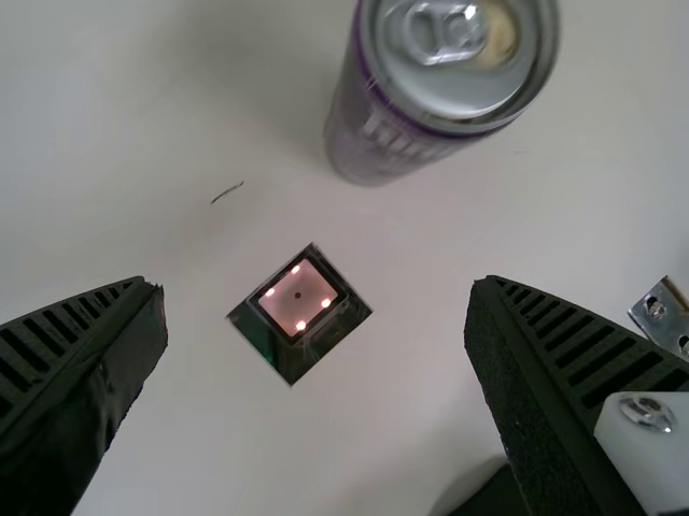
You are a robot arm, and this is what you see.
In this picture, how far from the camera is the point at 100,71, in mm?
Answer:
238 mm.
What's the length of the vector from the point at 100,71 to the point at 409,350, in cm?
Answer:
25.0 cm.
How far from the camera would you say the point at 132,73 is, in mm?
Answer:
240 mm.
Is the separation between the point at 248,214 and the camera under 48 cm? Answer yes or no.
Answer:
Yes.
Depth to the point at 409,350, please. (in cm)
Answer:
27.2 cm.
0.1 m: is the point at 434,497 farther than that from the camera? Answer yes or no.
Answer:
Yes.
